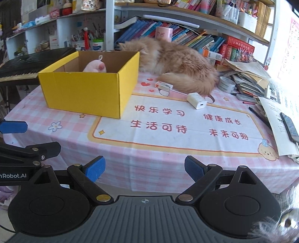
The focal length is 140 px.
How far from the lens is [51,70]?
316 millimetres

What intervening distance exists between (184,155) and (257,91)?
55.3 cm

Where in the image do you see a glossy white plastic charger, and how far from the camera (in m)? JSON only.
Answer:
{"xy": [197, 100], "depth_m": 0.380}

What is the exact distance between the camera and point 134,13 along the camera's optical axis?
2.363 feet

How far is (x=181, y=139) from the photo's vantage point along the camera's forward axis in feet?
0.985

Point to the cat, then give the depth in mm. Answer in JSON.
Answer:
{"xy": [177, 67], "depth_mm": 483}

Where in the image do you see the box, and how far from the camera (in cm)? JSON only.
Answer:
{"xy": [84, 91], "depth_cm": 28.8}

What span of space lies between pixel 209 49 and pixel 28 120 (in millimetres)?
897

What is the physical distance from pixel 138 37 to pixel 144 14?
0.735ft

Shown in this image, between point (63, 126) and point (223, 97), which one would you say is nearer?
point (63, 126)

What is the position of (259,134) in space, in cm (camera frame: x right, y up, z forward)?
(36.8, -3.4, 33.1)

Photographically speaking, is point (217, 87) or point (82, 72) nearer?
point (82, 72)

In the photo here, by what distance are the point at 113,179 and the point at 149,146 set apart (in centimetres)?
15.1

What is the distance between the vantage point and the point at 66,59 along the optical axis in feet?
1.210

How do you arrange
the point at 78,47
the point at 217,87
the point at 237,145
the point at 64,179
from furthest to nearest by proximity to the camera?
the point at 78,47 → the point at 217,87 → the point at 237,145 → the point at 64,179

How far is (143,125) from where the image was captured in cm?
32.5

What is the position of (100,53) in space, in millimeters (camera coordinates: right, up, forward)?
(-150, 243, 419)

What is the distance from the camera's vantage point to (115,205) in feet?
0.170

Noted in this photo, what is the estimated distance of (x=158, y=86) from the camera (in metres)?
0.461

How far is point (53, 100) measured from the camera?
1.064ft
